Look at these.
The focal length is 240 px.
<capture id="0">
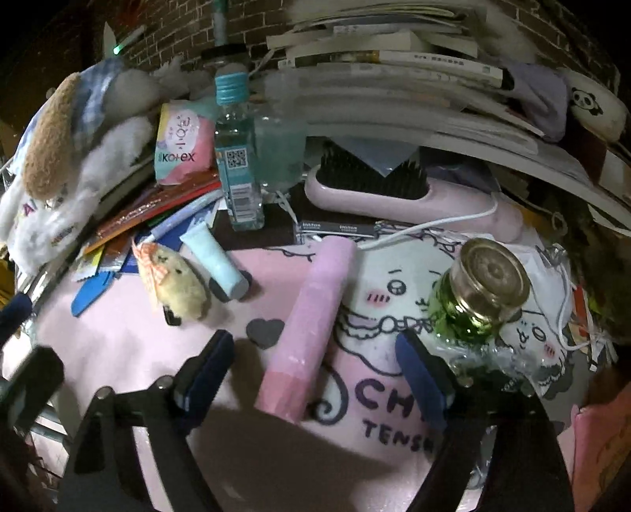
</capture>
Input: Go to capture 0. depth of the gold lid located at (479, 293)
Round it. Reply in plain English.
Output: About 9 cm.
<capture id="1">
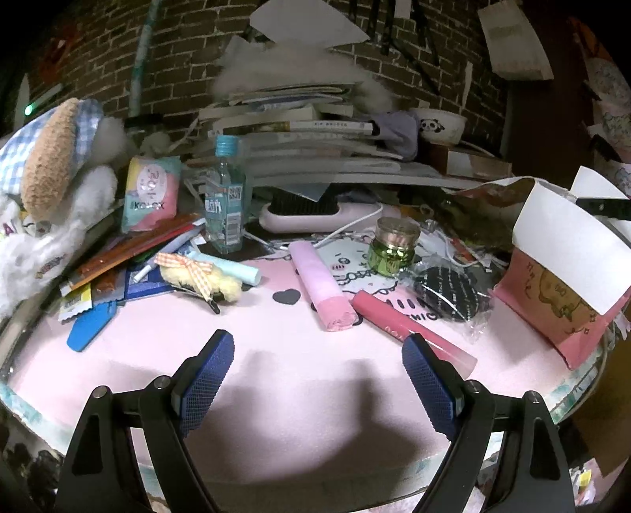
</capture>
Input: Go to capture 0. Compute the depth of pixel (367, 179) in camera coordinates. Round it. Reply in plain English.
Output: It's 16 cm away.
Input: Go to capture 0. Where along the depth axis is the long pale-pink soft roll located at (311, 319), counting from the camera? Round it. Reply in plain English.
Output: Its depth is about 12 cm.
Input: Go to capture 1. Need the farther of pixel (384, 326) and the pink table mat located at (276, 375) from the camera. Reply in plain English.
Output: Pixel (384, 326) is further.
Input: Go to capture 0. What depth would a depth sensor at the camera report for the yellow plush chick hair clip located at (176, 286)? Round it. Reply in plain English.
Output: It's about 11 cm away.
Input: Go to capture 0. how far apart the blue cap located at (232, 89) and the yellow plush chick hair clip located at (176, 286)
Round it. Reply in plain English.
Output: They're about 12 cm apart.
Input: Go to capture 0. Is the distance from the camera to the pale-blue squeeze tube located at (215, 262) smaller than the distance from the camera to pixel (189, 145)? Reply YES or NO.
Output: YES.
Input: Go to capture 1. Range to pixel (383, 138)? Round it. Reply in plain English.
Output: It's about 33 cm away.
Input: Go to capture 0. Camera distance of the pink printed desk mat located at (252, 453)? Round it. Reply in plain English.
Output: About 8 cm.
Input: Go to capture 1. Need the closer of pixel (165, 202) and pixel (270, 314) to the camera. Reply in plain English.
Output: Pixel (270, 314) is nearer.
